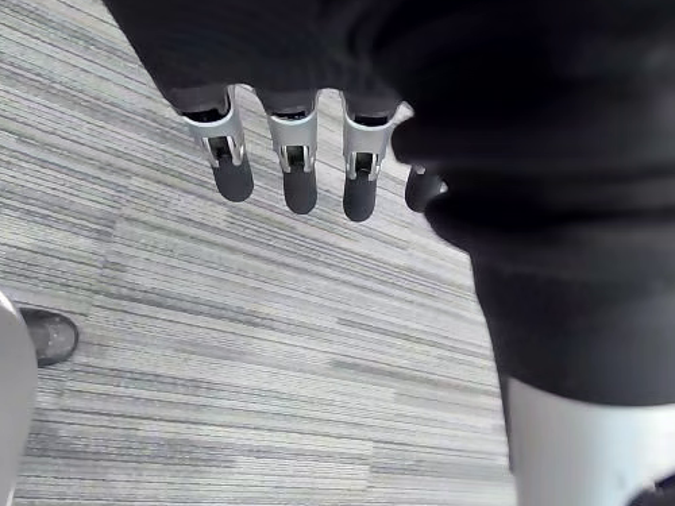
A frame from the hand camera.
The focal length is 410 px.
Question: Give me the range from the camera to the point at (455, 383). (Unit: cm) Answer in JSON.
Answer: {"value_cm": 77.7}

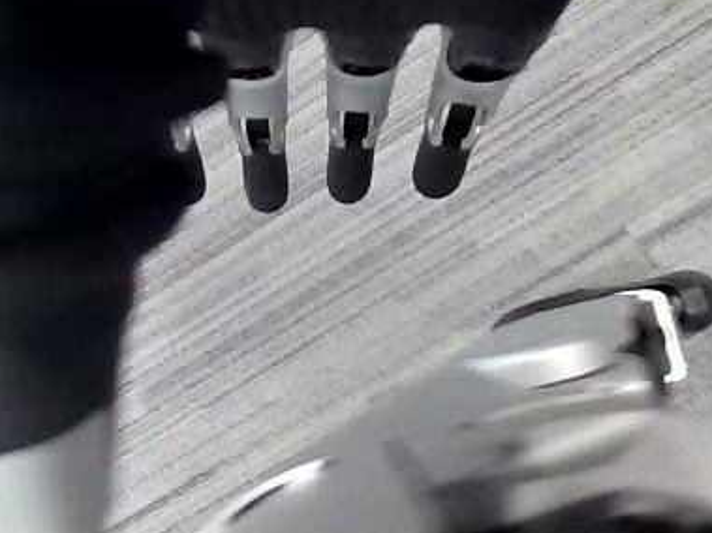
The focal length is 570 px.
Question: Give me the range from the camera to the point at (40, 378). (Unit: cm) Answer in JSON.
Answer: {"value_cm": 5.1}

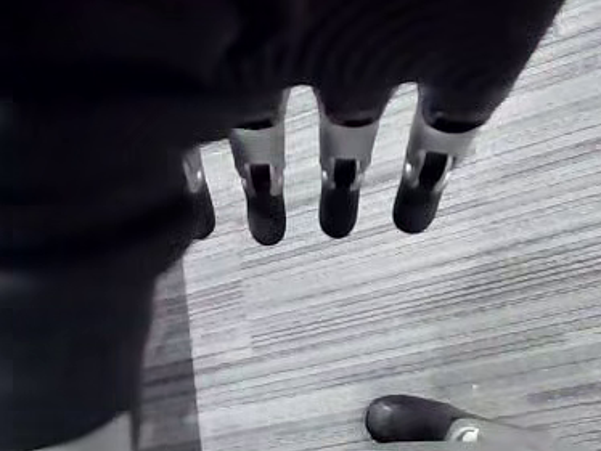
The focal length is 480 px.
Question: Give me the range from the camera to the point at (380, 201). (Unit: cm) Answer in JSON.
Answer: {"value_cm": 63.9}

